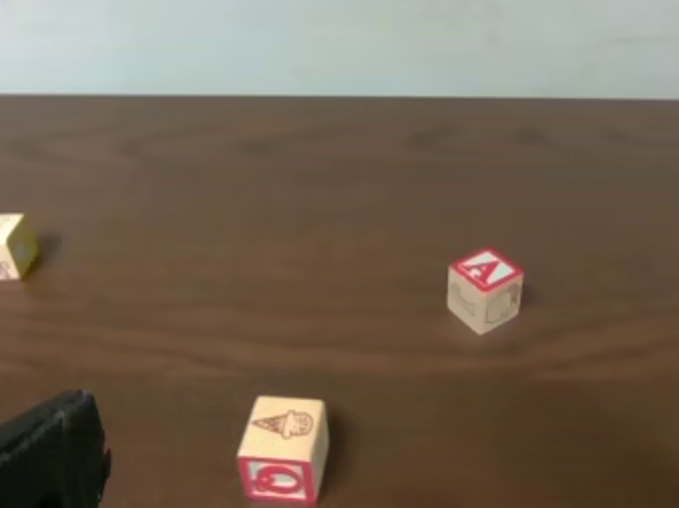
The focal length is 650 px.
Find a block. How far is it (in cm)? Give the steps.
Pixel: (284, 442)
Opposite edges: (279, 501), (287, 397)
Apparent size = sqrt((287 - 279)**2 + (501 - 397)**2) = 104 px
True size ~ 4.1 cm
Distance = focal length * true size / apparent size = 650 * 4.1 / 104 = 25.6 cm
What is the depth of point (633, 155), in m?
0.527
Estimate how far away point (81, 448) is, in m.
0.092
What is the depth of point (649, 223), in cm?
44.5
